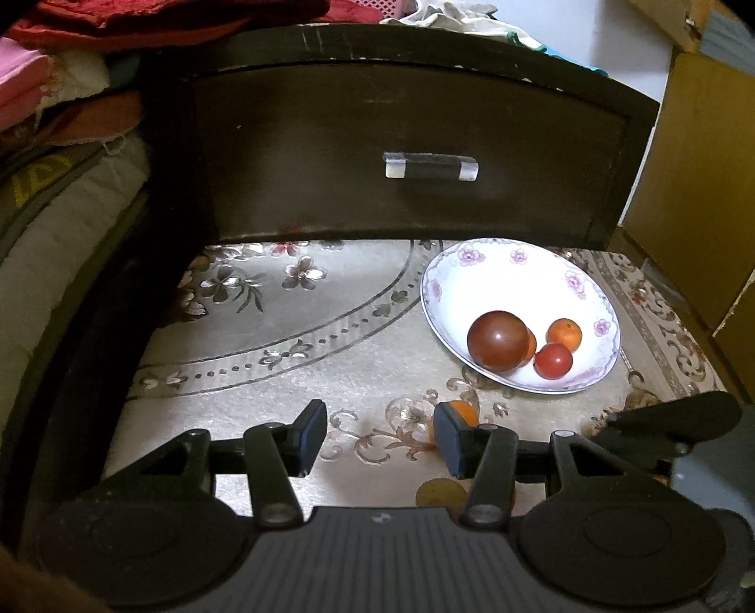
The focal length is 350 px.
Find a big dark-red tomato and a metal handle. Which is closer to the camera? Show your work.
Big dark-red tomato: pixel (498, 340), depth ≈ 21.1 cm
Metal handle: pixel (432, 166), depth ≈ 29.8 cm
Compare the depths: 21.1 < 29.8
Closer to the camera: big dark-red tomato
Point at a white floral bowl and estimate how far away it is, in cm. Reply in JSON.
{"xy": [519, 283], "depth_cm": 32.3}
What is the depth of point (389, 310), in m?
0.31
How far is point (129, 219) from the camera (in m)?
0.26
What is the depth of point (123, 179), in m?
0.23
